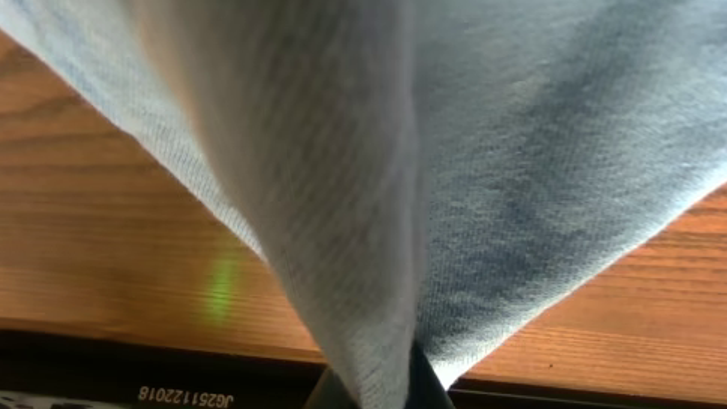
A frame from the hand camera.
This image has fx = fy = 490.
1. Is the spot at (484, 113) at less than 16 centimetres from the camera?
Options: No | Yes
Yes
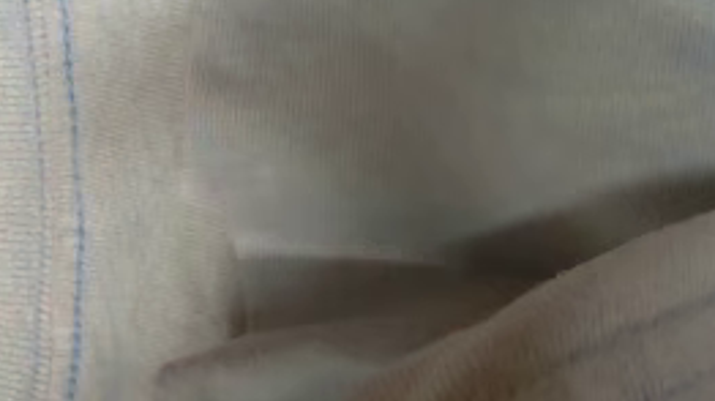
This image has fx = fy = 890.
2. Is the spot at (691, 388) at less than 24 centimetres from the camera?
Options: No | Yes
Yes
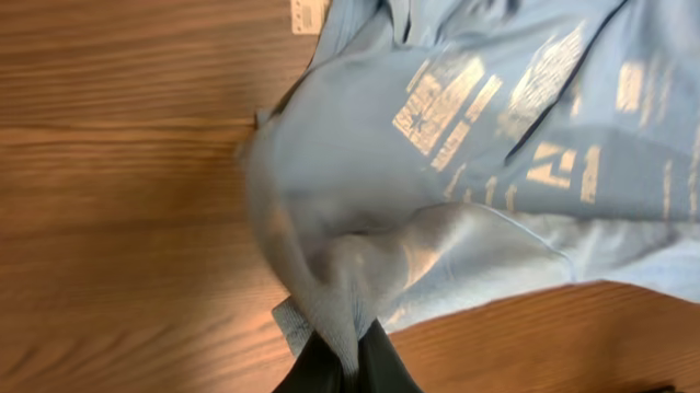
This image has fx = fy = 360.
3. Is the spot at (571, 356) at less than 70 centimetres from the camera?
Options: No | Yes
Yes
